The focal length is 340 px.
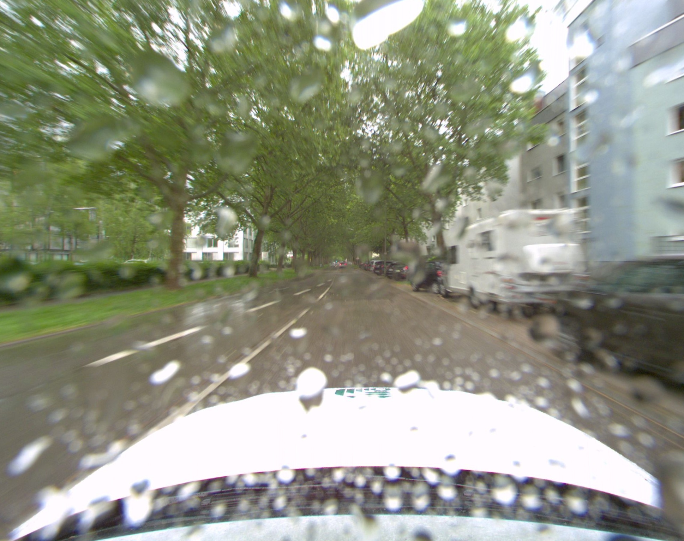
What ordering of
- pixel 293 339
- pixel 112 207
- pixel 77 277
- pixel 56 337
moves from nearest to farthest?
1. pixel 293 339
2. pixel 56 337
3. pixel 77 277
4. pixel 112 207

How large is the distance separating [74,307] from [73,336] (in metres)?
2.77

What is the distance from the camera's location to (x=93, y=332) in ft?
33.3

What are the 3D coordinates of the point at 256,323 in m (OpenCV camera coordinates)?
(-2.23, 1.38, 9.25)

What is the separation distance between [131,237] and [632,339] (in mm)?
52752

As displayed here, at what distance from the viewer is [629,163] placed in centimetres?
1843

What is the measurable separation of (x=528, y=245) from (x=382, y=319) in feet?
13.8

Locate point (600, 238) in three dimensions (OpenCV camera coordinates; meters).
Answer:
(15.68, -1.90, 19.87)

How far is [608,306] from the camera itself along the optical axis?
4215 millimetres

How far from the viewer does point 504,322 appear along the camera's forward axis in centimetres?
815

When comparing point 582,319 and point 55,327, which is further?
point 55,327

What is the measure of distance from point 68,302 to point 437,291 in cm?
1571

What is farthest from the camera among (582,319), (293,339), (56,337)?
(56,337)

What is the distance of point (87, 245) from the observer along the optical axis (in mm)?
39407

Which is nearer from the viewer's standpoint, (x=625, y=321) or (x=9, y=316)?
(x=625, y=321)

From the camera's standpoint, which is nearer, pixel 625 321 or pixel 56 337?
pixel 625 321

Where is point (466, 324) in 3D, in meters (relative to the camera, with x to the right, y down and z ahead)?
(3.10, 1.30, 8.34)

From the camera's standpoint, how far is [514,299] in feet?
27.4

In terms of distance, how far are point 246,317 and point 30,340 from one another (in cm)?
470

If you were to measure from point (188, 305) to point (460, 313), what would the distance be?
11.3m

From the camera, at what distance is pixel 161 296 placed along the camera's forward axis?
1583 centimetres

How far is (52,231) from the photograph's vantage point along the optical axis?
34.6m

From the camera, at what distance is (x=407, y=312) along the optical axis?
409 inches
